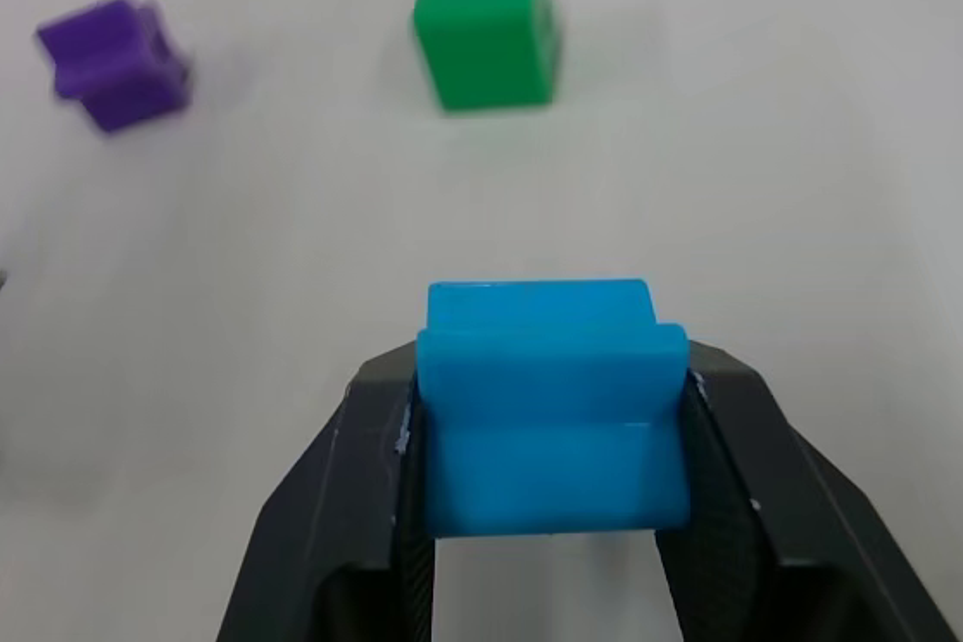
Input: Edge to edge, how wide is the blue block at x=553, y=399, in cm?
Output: about 2.9 cm
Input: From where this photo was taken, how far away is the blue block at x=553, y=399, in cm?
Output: about 7.7 cm
